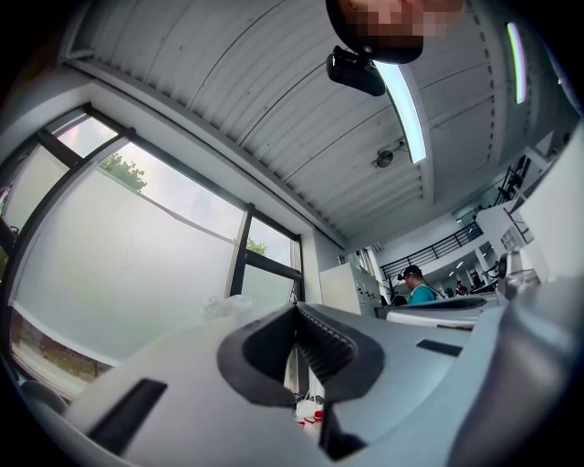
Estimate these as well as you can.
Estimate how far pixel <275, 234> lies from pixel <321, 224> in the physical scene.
2.4 feet
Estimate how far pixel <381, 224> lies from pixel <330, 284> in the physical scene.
5.5 feet
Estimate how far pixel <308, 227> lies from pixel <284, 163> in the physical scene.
3.1 feet
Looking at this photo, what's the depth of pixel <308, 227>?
6.6 feet
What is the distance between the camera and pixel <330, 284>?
4.7 feet
